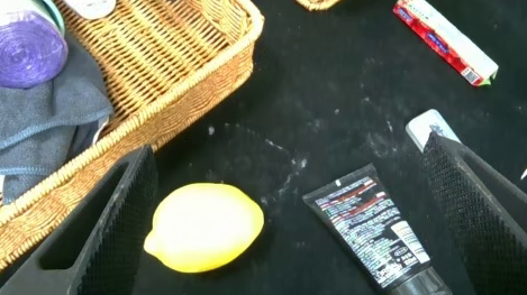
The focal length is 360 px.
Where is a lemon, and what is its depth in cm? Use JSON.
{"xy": [205, 226], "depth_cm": 25.5}
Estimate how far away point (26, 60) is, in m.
0.255
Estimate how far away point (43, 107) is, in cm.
26.1
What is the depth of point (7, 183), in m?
0.241
